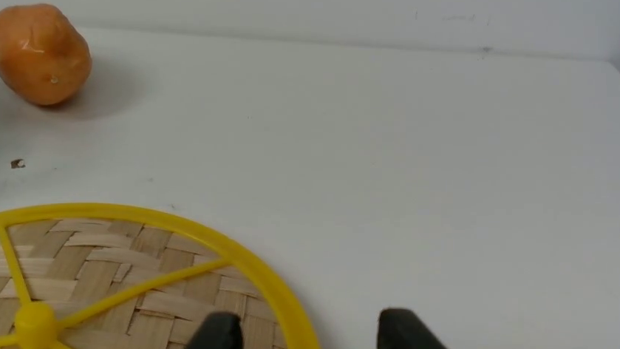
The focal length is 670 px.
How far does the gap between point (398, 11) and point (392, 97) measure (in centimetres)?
9.7

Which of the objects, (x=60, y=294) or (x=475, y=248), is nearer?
(x=60, y=294)

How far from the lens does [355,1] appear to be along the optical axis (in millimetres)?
549

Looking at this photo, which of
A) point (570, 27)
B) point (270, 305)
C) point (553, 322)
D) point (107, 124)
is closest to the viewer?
point (270, 305)

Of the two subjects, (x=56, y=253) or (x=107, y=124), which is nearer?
(x=56, y=253)

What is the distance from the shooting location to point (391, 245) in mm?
362

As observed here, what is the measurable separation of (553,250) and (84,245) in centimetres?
24.4

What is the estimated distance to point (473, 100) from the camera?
1.643 feet

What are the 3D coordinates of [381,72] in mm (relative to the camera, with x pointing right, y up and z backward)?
(56, 81, -530)

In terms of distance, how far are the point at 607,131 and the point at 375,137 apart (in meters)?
0.166

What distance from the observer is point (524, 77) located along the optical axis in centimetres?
54.0

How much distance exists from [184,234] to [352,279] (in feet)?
0.289

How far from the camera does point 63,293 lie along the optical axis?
10.82 inches

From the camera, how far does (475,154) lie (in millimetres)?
443

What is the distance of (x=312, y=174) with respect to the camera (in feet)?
1.347

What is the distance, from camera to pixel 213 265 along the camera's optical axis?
0.312 metres

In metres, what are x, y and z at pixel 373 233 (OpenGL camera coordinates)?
(0.035, -0.032, -0.369)

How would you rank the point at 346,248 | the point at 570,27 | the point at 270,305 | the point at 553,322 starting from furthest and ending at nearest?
the point at 570,27 > the point at 346,248 > the point at 553,322 > the point at 270,305

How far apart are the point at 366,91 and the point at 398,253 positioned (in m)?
0.179

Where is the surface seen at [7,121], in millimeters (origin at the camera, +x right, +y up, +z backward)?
(-197, 34, -434)

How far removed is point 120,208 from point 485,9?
1.145 feet

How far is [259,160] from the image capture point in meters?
0.419
